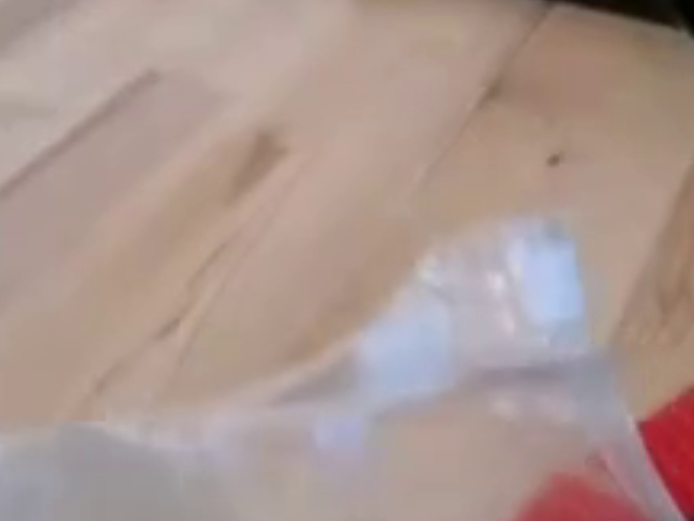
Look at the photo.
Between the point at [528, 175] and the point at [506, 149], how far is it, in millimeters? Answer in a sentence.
The point at [528, 175] lies at a distance from the point at [506, 149] of about 18 mm.
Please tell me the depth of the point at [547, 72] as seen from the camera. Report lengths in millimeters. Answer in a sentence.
The camera sees the point at [547, 72] at a depth of 458 mm.
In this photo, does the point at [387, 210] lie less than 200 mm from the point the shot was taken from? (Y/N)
N
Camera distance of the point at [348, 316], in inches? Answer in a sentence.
The point at [348, 316] lies at roughly 13.7 in from the camera.
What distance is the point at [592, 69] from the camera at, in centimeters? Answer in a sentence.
Relative to the camera, the point at [592, 69] sits at a depth of 45.9 cm.
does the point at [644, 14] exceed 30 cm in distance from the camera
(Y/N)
Y
